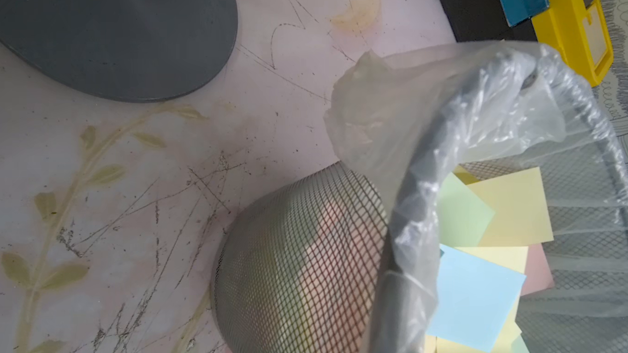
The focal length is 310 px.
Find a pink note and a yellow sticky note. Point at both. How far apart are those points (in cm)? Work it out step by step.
Pink note: pixel (540, 280), depth ~ 23.0 cm
Yellow sticky note: pixel (509, 257), depth ~ 21.4 cm
Gap in the image plane ~ 3.6 cm
Depth gap = 23.0 - 21.4 = 1.6 cm
Straight-line distance = sqrt(gap in the image plane**2 + depth gap**2) = sqrt(3.6**2 + 1.6**2) = 3.9 cm
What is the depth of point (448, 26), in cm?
54.7
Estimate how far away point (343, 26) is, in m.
0.411
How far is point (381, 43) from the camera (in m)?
0.448
